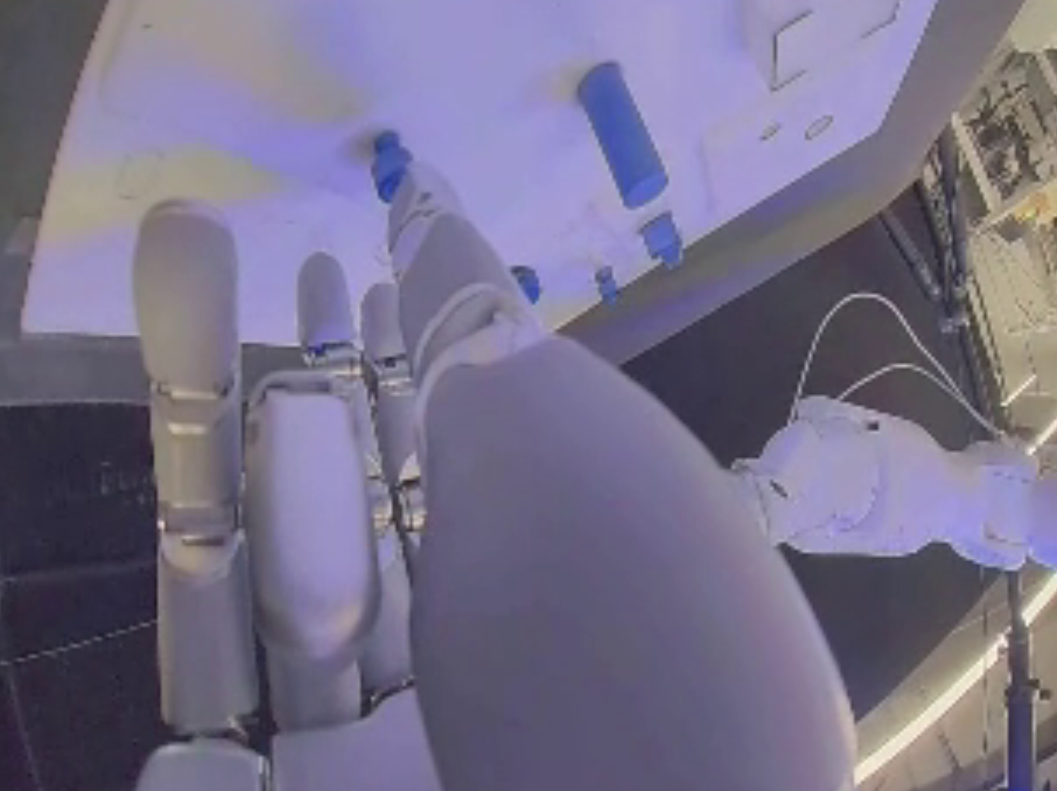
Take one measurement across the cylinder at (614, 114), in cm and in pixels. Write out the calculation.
Actual size ≈ 4.2 cm
Opposite edges: (594, 67), (650, 199)
Apparent size = √((650 - 594)² + (199 - 67)²) = 143 px
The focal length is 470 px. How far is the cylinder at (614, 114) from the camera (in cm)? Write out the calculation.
Depth = focal length · actual size / apparent size = 470 · 4.2 / 143 = 13.8 cm
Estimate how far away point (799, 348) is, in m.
0.71
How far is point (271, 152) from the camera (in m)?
0.13
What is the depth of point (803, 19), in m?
0.13
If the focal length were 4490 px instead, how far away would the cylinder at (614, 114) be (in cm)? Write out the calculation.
Depth = focal length · actual size / apparent size = 4490 · 4.2 / 143 = 131.9 cm
